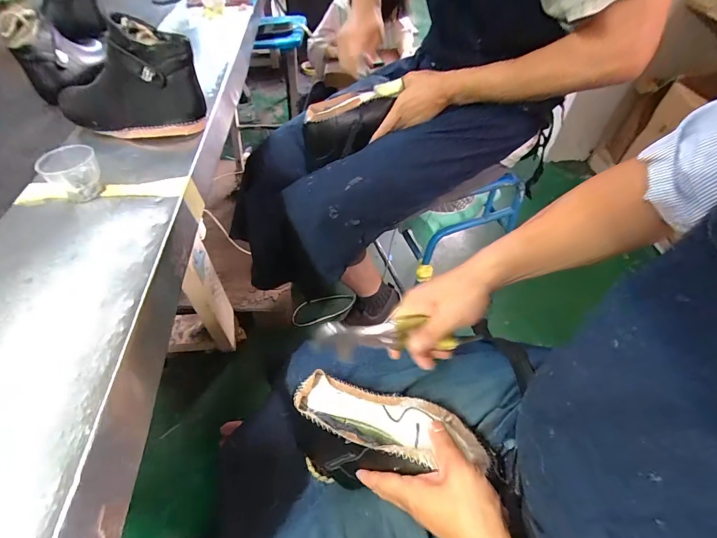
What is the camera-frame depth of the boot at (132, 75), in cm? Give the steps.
Opposite edges: (57, 97), (204, 96)
Actual size parallel to the image plane ≈ 21.8 cm
Apparent size = √((204 - 57)² + (97 - 96)²) = 147 px
Focal length ≈ 360 px
Depth = focal length × actual size / apparent size = 360 × 21.8 / 147 = 53.4 cm
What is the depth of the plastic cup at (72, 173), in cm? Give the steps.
Opposite edges: (34, 169), (100, 169)
Actual size parallel to the image plane ≈ 8.5 cm
Apparent size = 100 - 34 = 66 px
Depth = focal length × actual size / apparent size = 360 × 8.5 / 66 = 46.4 cm
